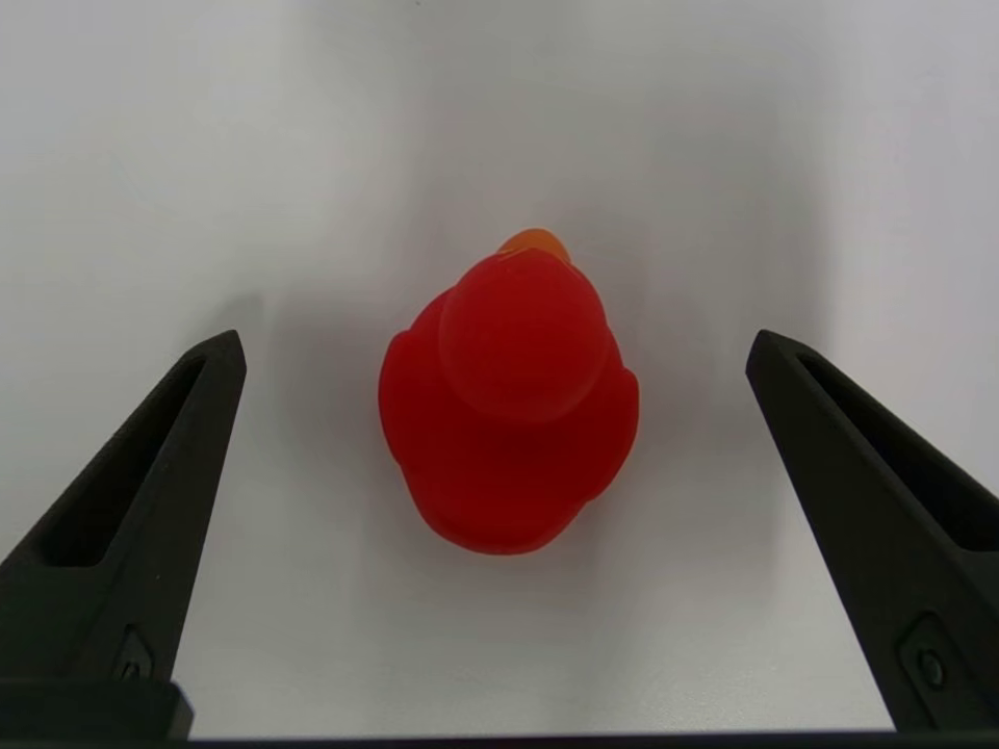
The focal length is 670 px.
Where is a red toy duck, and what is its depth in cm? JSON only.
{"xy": [507, 381], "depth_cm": 10.1}
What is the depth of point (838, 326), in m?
0.146
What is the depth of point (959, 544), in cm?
8.0
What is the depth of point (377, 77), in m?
0.155
